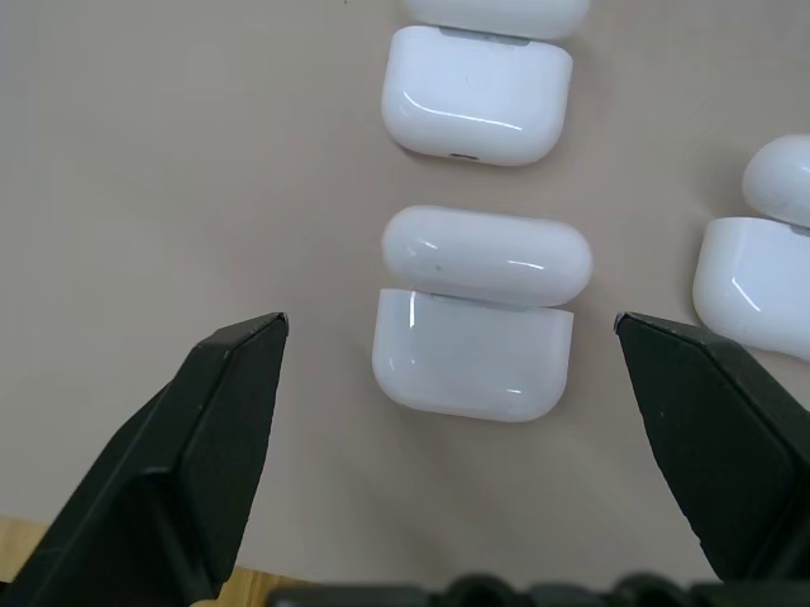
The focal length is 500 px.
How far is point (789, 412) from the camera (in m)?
0.06
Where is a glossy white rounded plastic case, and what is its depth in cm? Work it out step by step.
Position in the image: (468, 95)
Endpoints: (385, 83), (564, 110)
Apparent size = √((564 − 385)² + (110 − 83)²) = 181 px
True size ≈ 4.5 cm
Depth = focal length × true size ÷ apparent size = 500 × 4.5 ÷ 181 = 12.4 cm
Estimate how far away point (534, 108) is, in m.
0.12
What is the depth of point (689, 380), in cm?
7.7
